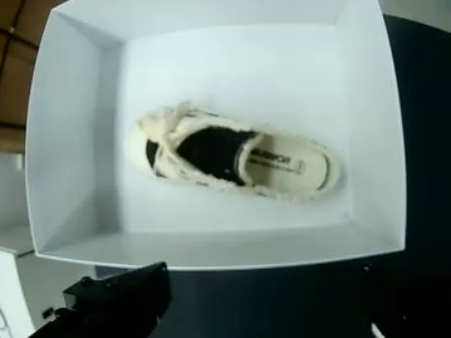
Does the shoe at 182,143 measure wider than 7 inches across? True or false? false
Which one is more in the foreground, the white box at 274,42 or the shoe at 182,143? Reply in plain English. Measured from the camera, the closer of the white box at 274,42 and the shoe at 182,143 is the shoe.
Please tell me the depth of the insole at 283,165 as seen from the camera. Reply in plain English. Measured from the camera, the insole at 283,165 is 12.5 inches away.
